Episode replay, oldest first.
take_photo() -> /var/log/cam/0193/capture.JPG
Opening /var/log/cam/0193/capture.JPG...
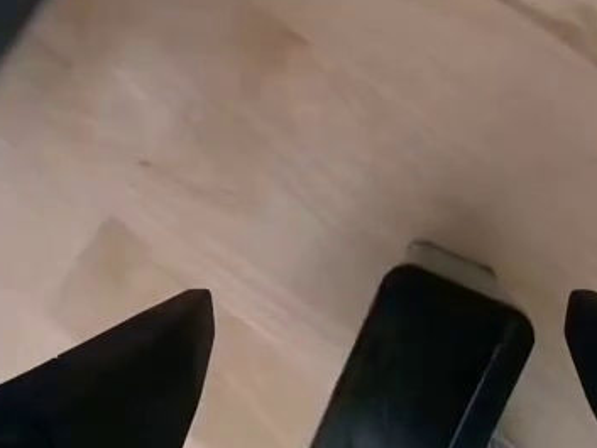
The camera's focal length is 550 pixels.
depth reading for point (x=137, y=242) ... 211 mm.
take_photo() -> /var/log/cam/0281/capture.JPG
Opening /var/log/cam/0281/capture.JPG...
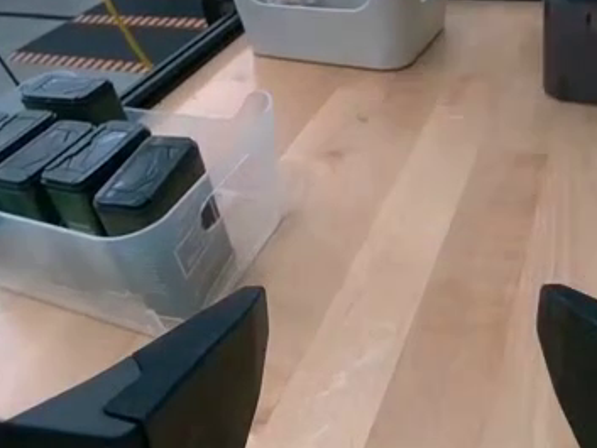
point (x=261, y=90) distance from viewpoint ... 508 mm.
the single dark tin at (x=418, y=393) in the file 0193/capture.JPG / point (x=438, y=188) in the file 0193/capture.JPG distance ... 92 mm.
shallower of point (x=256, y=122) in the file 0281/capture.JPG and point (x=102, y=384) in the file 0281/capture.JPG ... Point (x=102, y=384) in the file 0281/capture.JPG.
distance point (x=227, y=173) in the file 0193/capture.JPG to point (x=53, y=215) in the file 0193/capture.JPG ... 73 mm.
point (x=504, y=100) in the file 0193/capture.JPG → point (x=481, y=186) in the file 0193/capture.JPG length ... 29 mm.
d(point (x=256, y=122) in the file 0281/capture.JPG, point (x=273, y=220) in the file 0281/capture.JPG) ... 71 mm.
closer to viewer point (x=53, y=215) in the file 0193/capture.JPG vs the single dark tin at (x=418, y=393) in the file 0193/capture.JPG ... The single dark tin at (x=418, y=393) in the file 0193/capture.JPG.
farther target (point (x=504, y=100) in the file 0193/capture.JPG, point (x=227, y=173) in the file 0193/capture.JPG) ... Point (x=227, y=173) in the file 0193/capture.JPG.
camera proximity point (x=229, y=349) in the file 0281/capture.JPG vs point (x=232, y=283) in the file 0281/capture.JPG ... Point (x=229, y=349) in the file 0281/capture.JPG.
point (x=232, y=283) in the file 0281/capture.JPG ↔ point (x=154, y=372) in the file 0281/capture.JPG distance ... 255 mm.
